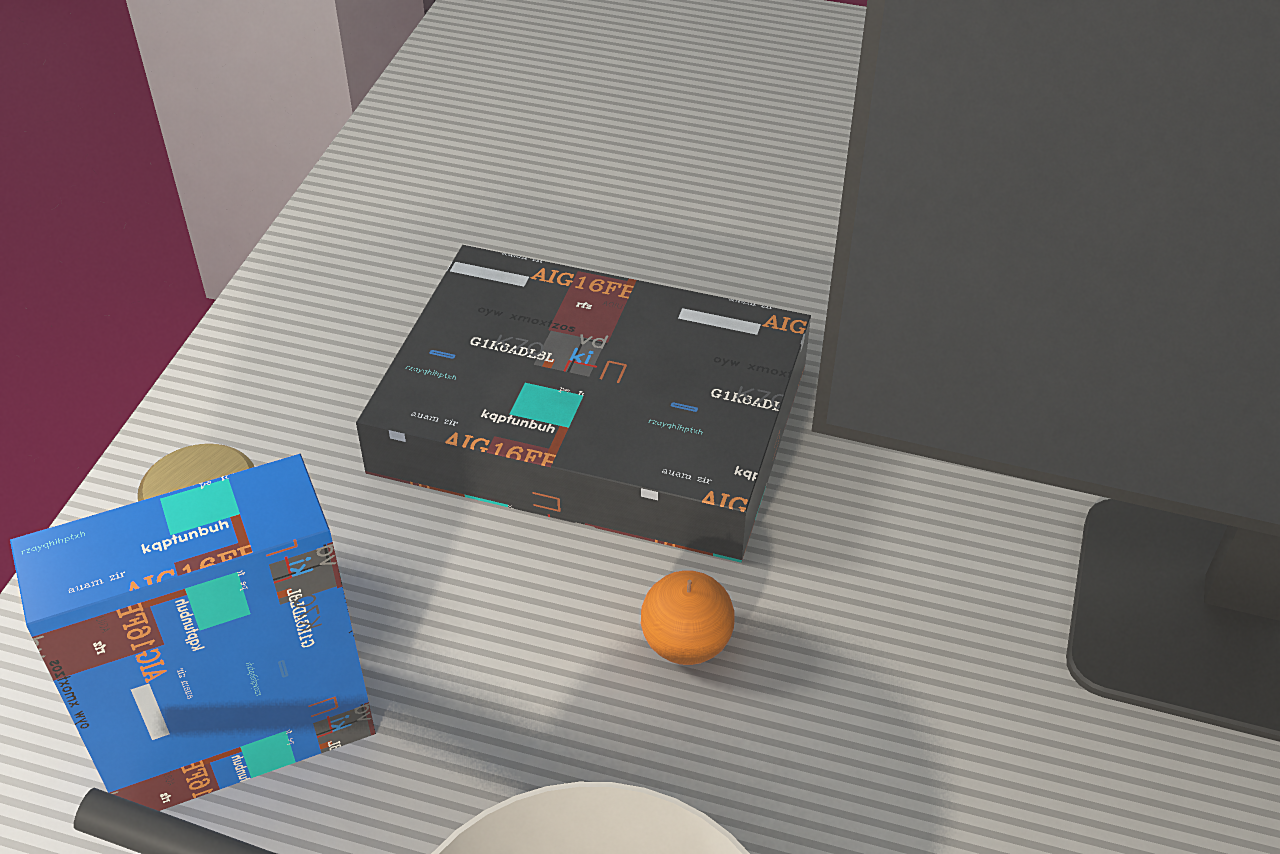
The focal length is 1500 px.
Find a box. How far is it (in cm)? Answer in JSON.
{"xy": [590, 400], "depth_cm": 106.7}
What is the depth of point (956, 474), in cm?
109.5
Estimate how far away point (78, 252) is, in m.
2.41
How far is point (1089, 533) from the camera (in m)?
1.04
